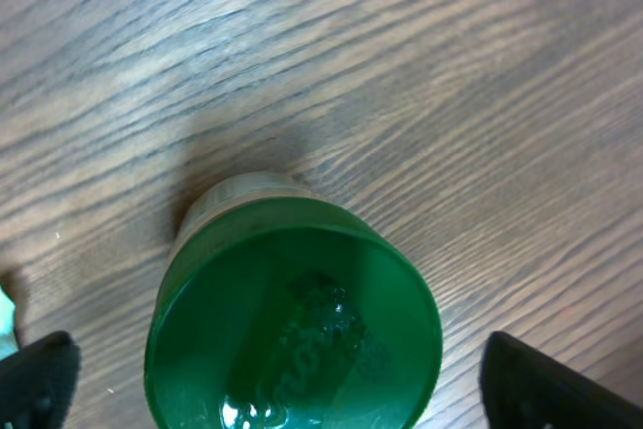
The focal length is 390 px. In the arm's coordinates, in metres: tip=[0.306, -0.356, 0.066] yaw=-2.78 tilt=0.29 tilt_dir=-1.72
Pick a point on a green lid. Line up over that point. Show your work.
Green lid: pixel (293, 343)
Spot straight below the gripper: (269, 354)
Error right in the picture ≈ 0.003 m
Error up in the picture ≈ 0.008 m
Picture right, in the arm's axes = (cos(yaw), sin(yaw)) = (cos(-2.78), sin(-2.78)) = (-0.935, -0.354)
Picture up, in the arm's axes = (-sin(yaw), cos(yaw)) = (0.354, -0.935)
Move = error right · picture right + error up · picture up = 0.003 · (-0.935, -0.354) + 0.008 · (0.354, -0.935) = (0.000, -0.009) m
Goal = tip + move = (0.306, -0.356) + (0.000, -0.009) = (0.306, -0.365) m
Length of the move = √(0.000² + (-0.009)²) = 0.009 m
Lined up to begin with (within 0.02 m)? 0.009 < 0.02, so yes
